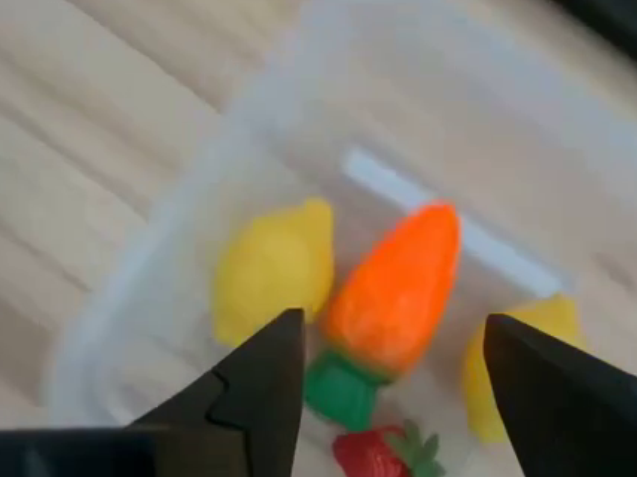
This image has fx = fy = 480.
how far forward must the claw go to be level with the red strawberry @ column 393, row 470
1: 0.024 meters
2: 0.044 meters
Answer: 2
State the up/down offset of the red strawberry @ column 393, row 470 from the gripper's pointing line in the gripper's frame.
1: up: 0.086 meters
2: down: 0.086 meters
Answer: 2
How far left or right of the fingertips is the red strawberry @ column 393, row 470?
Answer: right: 0.008 meters
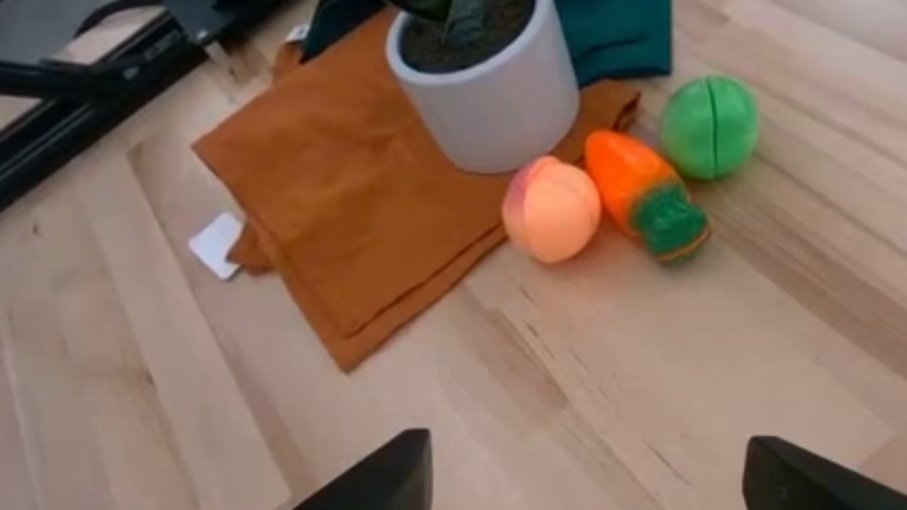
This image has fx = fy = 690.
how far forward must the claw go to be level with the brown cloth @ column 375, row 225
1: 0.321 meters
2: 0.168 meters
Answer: 1
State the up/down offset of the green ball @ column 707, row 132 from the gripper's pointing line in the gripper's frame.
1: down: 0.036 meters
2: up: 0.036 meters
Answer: 2
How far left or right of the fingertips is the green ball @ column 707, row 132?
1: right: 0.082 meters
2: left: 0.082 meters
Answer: 1
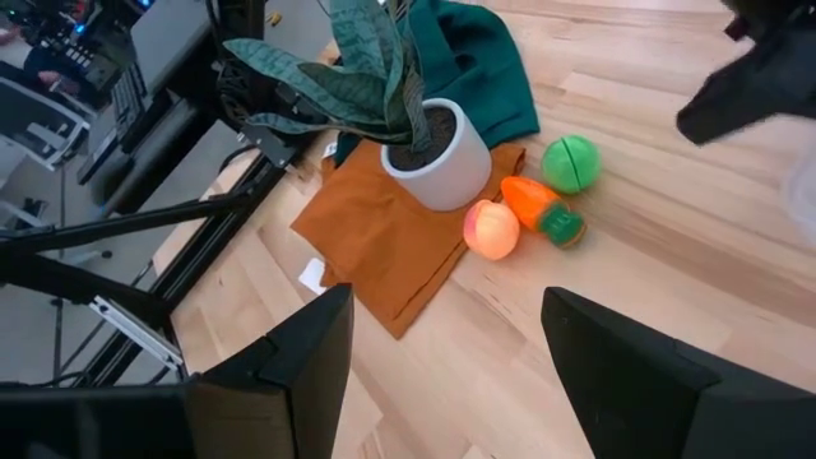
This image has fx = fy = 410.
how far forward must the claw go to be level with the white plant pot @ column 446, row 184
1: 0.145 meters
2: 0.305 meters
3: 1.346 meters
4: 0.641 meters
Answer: 2
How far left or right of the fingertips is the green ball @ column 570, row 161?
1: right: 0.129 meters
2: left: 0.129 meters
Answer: 1
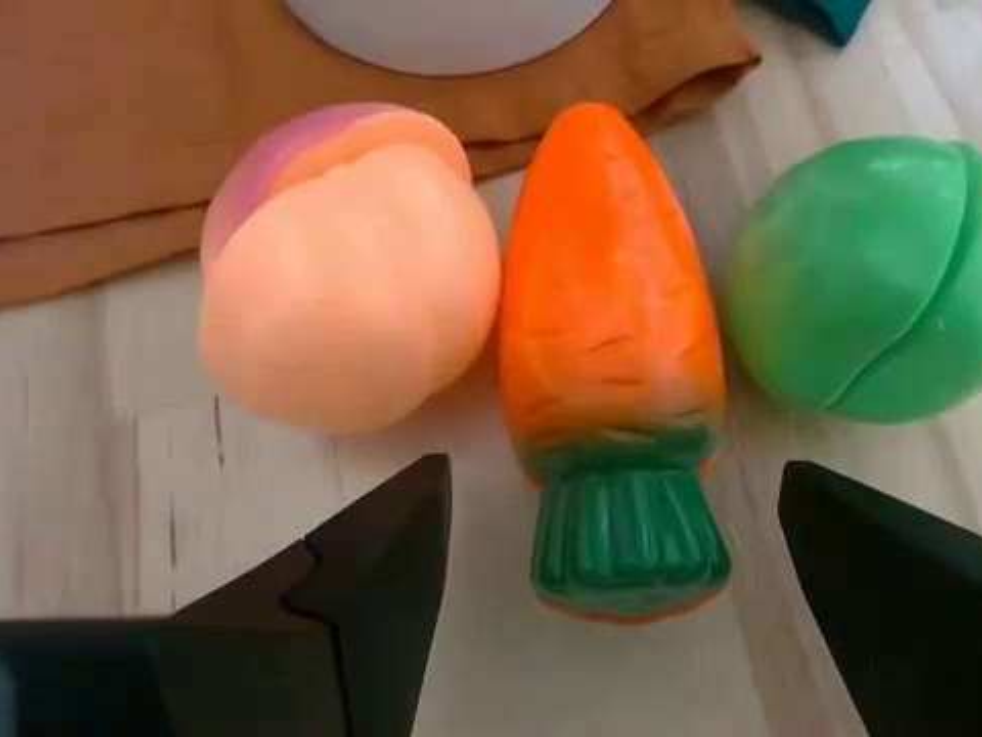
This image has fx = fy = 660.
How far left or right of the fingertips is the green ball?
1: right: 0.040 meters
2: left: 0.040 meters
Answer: 1
